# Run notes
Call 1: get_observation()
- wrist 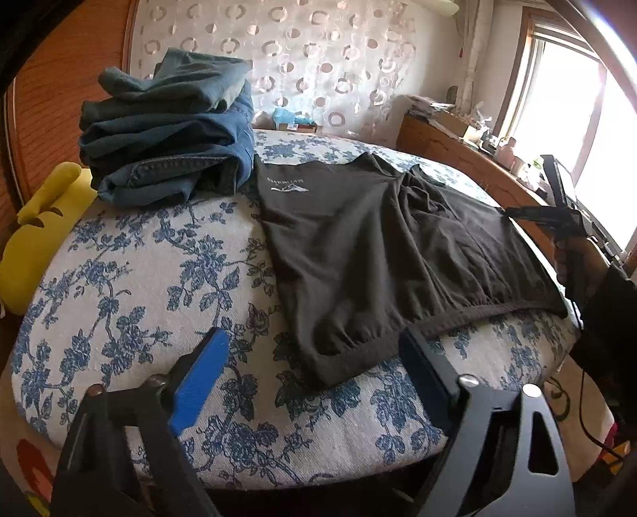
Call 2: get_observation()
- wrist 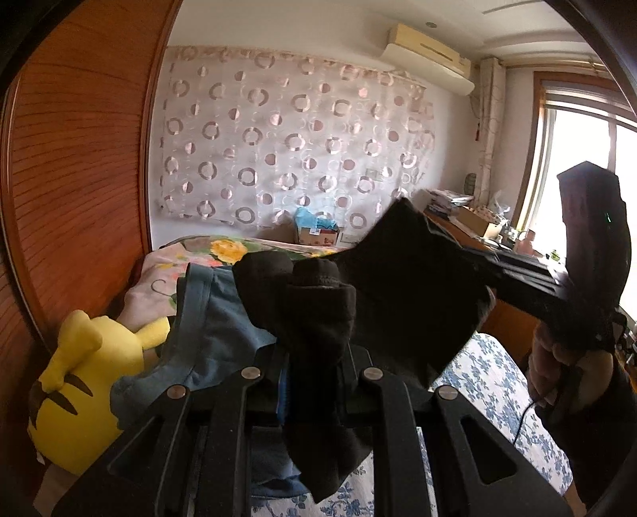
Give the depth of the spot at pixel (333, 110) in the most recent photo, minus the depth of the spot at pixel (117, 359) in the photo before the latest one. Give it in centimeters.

149.9

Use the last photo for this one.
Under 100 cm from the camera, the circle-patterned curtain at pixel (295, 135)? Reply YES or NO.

NO

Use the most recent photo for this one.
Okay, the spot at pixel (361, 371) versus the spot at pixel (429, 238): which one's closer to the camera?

spot at pixel (361, 371)

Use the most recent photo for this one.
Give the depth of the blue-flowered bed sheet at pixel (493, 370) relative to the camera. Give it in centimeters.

35.9

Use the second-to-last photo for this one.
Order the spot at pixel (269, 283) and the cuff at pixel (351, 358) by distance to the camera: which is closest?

cuff at pixel (351, 358)

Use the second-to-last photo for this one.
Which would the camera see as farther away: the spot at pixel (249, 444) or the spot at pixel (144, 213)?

spot at pixel (144, 213)

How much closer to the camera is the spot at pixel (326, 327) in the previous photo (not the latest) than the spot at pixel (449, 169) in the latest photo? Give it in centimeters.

176.5

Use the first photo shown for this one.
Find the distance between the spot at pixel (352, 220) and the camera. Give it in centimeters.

21.1

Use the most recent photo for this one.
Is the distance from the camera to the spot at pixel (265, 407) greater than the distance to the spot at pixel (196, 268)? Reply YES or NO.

NO

